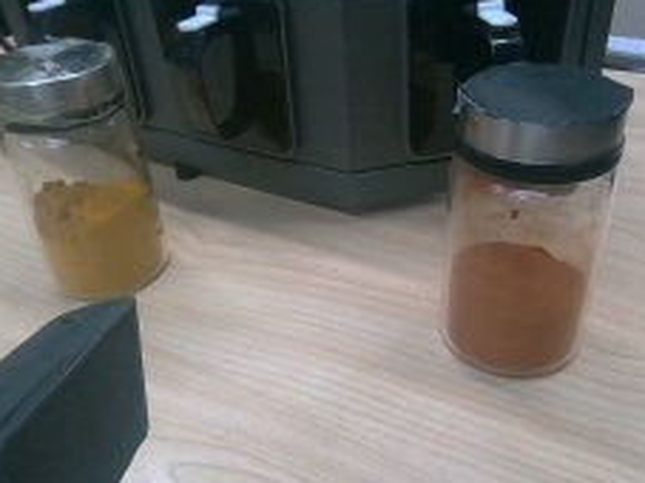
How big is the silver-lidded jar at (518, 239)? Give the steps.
Real size: about 12.3 cm
Edges: (494, 369), (551, 67)
Size in pixels = sqrt((551 - 494)^2 + (369 - 67)^2) = 307 px
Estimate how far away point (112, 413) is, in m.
0.08
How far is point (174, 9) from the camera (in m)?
0.35
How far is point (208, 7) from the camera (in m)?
0.33
